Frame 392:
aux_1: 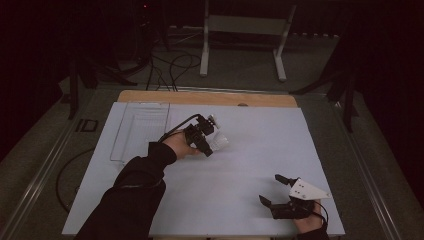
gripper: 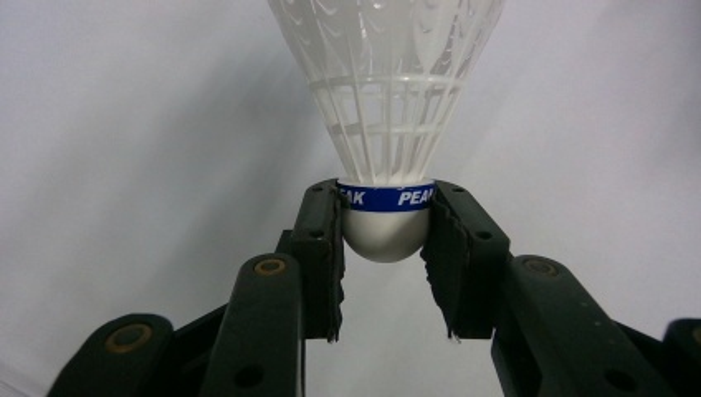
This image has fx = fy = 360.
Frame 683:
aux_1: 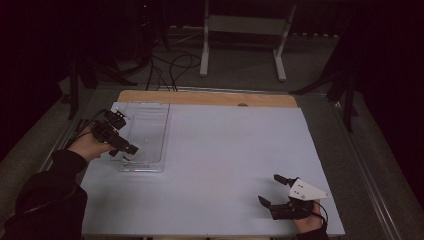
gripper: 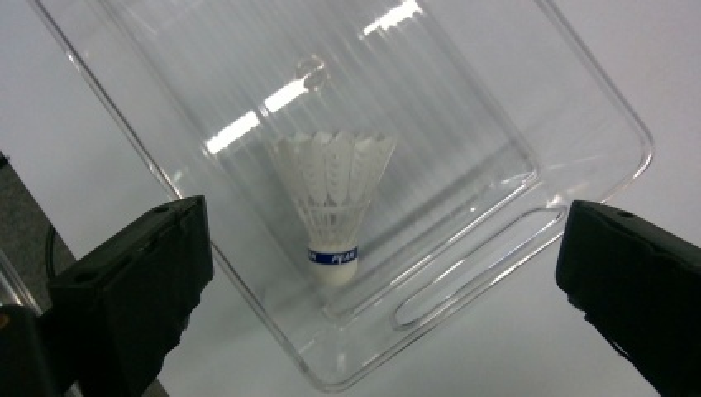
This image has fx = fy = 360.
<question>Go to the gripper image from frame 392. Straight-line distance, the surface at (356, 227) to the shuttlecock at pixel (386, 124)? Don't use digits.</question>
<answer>Twenty-six millimetres.</answer>
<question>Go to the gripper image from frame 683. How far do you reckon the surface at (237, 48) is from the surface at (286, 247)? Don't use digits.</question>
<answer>One hundred nineteen millimetres.</answer>
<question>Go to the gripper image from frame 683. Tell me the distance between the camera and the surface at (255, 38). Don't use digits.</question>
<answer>Two hundred nine millimetres.</answer>
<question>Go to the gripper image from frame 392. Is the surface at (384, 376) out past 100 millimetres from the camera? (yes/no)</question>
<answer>Yes.</answer>
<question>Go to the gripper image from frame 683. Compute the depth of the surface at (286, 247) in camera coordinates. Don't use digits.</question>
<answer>Two hundred seven millimetres.</answer>
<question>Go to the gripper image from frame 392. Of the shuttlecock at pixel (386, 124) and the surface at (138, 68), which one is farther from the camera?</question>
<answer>The surface at (138, 68).</answer>
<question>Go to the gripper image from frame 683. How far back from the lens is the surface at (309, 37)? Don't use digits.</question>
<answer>Two hundred nine millimetres.</answer>
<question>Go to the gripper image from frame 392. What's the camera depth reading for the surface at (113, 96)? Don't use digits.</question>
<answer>One hundred sixty-three millimetres.</answer>
